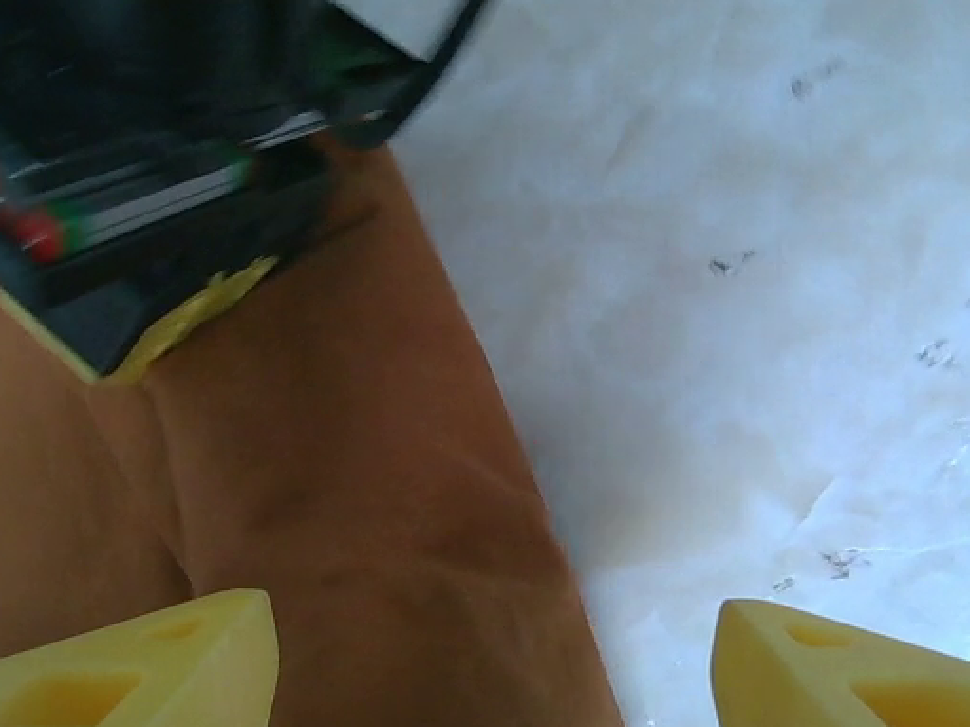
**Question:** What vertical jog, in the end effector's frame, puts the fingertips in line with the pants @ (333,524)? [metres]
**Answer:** 0.031 m down.

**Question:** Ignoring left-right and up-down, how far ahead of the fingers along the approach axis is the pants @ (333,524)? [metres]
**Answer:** Approx. 0.060 m.

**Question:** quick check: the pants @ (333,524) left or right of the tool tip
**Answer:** Left.

